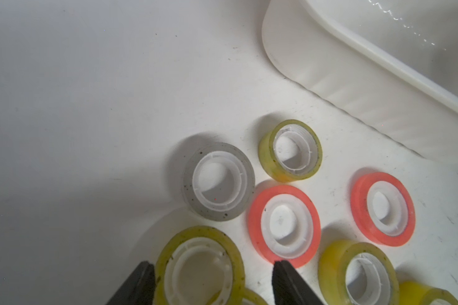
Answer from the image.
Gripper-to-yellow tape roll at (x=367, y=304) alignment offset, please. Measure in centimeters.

10.3 to the right, then 6.4 down

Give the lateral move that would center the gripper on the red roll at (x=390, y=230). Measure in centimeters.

13.9 to the right

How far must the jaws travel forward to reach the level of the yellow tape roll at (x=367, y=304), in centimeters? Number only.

2.0

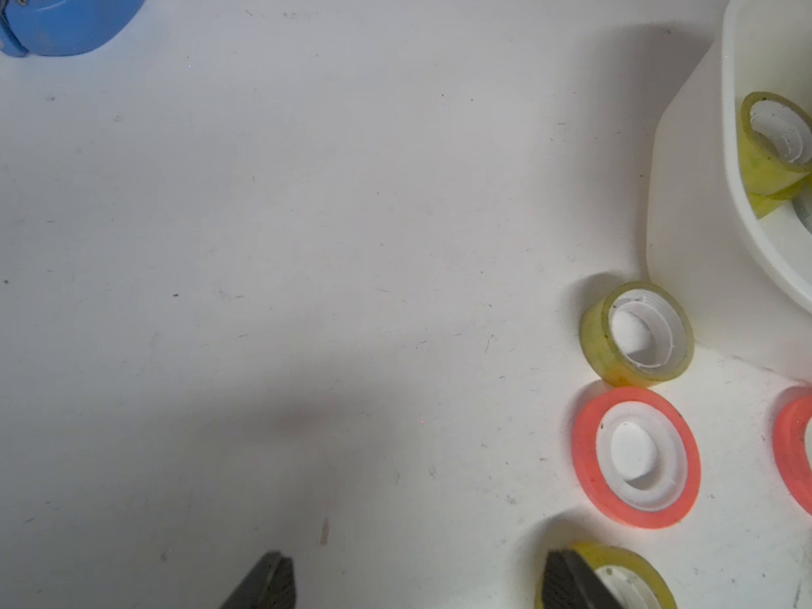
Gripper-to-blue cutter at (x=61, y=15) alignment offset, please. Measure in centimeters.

15.1 to the left, then 11.1 up

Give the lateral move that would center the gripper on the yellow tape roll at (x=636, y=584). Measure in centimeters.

7.5 to the right

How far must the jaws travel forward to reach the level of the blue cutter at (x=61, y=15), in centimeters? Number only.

15.6

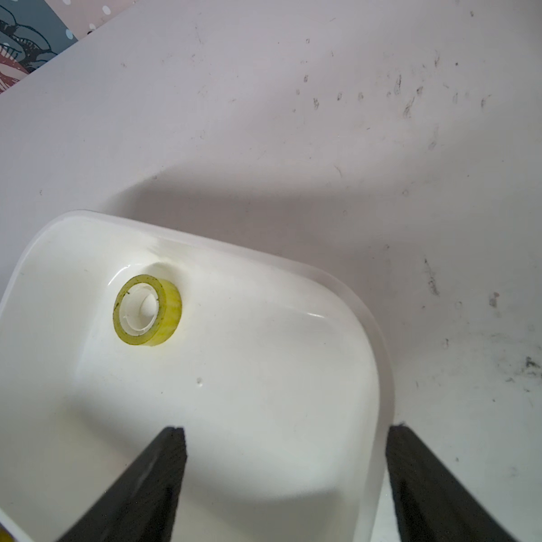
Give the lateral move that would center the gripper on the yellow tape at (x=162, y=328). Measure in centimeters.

8.7 to the left

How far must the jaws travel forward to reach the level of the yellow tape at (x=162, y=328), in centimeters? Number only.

11.2

